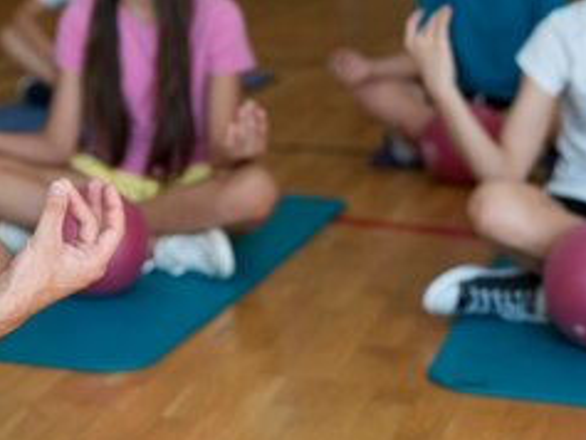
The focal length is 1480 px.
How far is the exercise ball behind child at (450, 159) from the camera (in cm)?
407.8
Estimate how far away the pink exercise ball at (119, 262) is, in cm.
294.3
